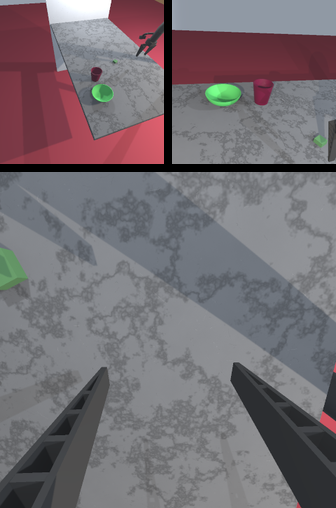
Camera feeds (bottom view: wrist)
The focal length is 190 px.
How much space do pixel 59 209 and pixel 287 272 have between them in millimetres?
235

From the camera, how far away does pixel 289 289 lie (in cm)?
20.2

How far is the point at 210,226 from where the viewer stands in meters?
0.18

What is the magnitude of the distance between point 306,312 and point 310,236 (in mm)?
73

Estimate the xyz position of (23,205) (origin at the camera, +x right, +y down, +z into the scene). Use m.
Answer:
(-0.143, -0.132, 0.175)

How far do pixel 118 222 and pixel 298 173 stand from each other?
0.17 m

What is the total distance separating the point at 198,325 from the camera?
20.9cm

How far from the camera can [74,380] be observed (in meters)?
0.22

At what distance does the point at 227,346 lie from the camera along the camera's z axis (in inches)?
8.50

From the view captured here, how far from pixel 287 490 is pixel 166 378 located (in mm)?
235

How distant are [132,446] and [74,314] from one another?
0.19 metres

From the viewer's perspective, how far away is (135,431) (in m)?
0.24

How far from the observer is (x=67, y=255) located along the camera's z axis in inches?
7.38

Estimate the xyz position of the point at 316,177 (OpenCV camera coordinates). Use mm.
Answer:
(131, -145, 177)

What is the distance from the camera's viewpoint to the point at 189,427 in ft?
0.80

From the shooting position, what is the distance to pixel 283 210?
7.21 inches

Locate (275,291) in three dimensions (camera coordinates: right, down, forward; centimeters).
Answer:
(10.9, -4.9, 20.2)
